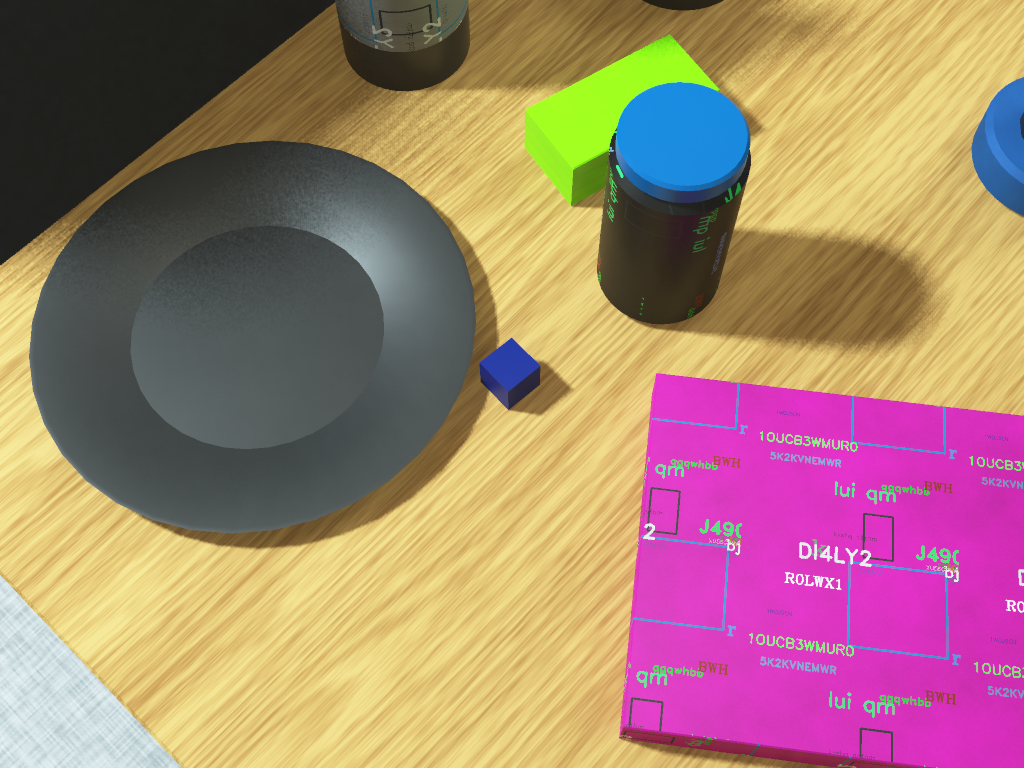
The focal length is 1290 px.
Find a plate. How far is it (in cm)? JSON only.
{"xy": [252, 336], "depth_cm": 79.2}
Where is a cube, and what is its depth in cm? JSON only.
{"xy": [510, 373], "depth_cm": 75.6}
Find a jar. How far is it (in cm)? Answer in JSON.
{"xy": [671, 201], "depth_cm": 67.8}
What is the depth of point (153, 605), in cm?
72.2
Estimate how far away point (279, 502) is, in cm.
73.3
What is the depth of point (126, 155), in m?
1.175
